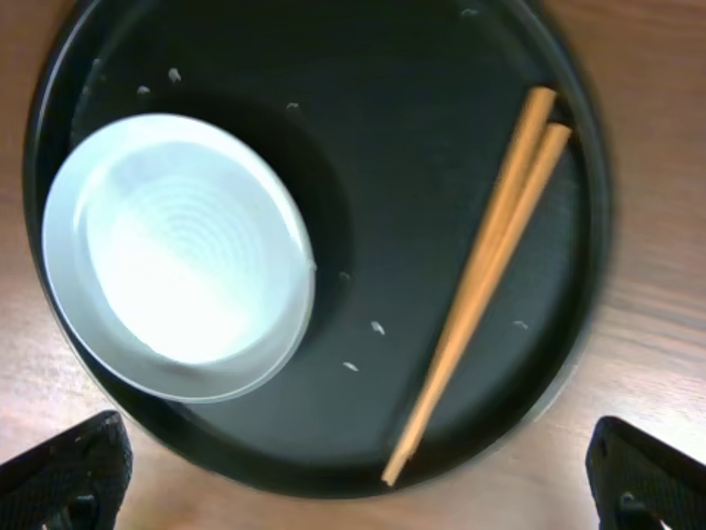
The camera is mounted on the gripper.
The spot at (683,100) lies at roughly 251 mm from the camera.
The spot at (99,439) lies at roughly 85 mm from the camera.
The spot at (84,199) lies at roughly 321 mm from the camera.
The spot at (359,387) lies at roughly 323 mm from the camera.
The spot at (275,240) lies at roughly 306 mm from the camera.
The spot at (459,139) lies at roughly 274 mm from the camera.
